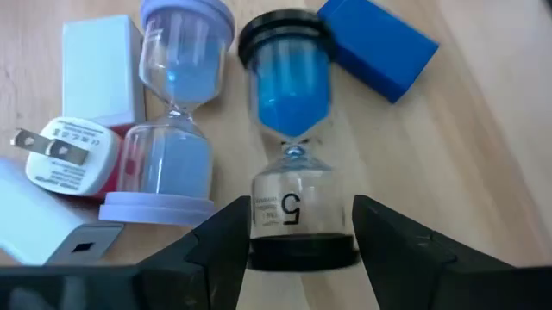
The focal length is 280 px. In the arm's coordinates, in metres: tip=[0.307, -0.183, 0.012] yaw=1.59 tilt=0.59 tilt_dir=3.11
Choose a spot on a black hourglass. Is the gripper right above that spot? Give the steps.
Black hourglass: at (293, 155)
Spot straight below the gripper: (304, 206)
Gap right in the image: about -0.005 m
Gap up in the image: about 0.020 m
Image right, in the arm's axes = (cos(yaw), sin(yaw)) = (cos(1.59), sin(1.59)) = (-0.019, 1.000)
Image up, in the arm's axes = (-sin(yaw), cos(yaw)) = (-1.000, -0.019)
Move = gap right * image right + gap up * image up = -0.005 * (-0.019, 1.000) + 0.020 * (-1.000, -0.019) = (-0.020, -0.005) m
New position = tip + move = (0.307, -0.183) + (-0.020, -0.005) = (0.287, -0.188) m
Distance to move = sqrt((-0.020)^2 + (-0.005)^2) = 0.021 m
Lined up (within 0.02 m)? 0.021 >= 0.02, so no
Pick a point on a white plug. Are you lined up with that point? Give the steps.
White plug: at (65, 159)
Spot straight below the gripper: (304, 206)
Gap right in the image: about -0.090 m
Gap up in the image: about 0.016 m
Image right, in the arm's axes = (cos(yaw), sin(yaw)) = (cos(1.59), sin(1.59)) = (-0.019, 1.000)
Image up, in the arm's axes = (-sin(yaw), cos(yaw)) = (-1.000, -0.019)
Move = gap right * image right + gap up * image up = -0.090 * (-0.019, 1.000) + 0.016 * (-1.000, -0.019) = (-0.014, -0.090) m
New position = tip + move = (0.307, -0.183) + (-0.014, -0.090) = (0.293, -0.273) m
Distance to move = sqrt((-0.014)^2 + (-0.090)^2) = 0.091 m
Lined up (within 0.02 m)? 0.091 >= 0.02, so no
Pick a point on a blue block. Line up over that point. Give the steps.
Blue block: at (375, 46)
Spot straight below the gripper: (304, 206)
Gap right in the image: about 0.039 m
Gap up in the image: about 0.079 m
Image right, in the arm's axes = (cos(yaw), sin(yaw)) = (cos(1.59), sin(1.59)) = (-0.019, 1.000)
Image up, in the arm's axes = (-sin(yaw), cos(yaw)) = (-1.000, -0.019)
Move = gap right * image right + gap up * image up = 0.039 * (-0.019, 1.000) + 0.079 * (-1.000, -0.019) = (-0.080, 0.037) m
New position = tip + move = (0.307, -0.183) + (-0.080, 0.037) = (0.227, -0.146) m
Distance to move = sqrt((-0.080)^2 + 0.037^2) = 0.088 m
Lined up already (within 0.02 m)? 0.088 >= 0.02, so no
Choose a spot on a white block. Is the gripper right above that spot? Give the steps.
White block: at (102, 69)
Spot straight below the gripper: (304, 206)
Gap right in the image: about -0.095 m
Gap up in the image: about 0.065 m
Image right, in the arm's axes = (cos(yaw), sin(yaw)) = (cos(1.59), sin(1.59)) = (-0.019, 1.000)
Image up, in the arm's axes = (-sin(yaw), cos(yaw)) = (-1.000, -0.019)
Move = gap right * image right + gap up * image up = -0.095 * (-0.019, 1.000) + 0.065 * (-1.000, -0.019) = (-0.063, -0.096) m
New position = tip + move = (0.307, -0.183) + (-0.063, -0.096) = (0.244, -0.279) m
Distance to move = sqrt((-0.063)^2 + (-0.096)^2) = 0.115 m
Lined up (within 0.02 m)? 0.115 >= 0.02, so no
